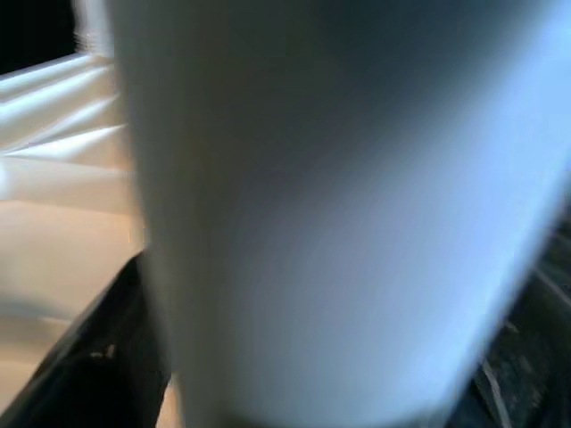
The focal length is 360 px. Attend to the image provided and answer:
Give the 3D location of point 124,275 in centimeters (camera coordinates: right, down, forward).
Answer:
(-3.0, 1.2, 6.7)

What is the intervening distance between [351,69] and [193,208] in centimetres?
3.0

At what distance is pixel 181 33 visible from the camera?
0.058m

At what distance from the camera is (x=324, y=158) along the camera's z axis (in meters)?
0.052

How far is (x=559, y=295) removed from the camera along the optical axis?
2.23 inches

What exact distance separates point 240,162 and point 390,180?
0.023 m

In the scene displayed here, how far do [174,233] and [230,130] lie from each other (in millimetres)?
21

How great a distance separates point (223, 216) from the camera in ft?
0.174

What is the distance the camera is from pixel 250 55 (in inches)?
1.81

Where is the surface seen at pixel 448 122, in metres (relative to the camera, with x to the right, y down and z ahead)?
(0.023, -0.012, 0.051)

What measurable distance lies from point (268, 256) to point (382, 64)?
33 millimetres

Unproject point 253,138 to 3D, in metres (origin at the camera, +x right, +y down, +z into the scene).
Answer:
(-0.004, -0.010, 0.049)

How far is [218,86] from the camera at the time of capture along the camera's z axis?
4.9cm

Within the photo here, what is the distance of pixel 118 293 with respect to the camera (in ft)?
0.204

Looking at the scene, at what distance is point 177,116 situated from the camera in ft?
0.199

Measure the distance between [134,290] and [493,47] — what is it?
0.218 feet

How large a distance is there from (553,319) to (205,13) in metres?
0.070

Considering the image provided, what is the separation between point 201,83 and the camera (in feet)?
0.169
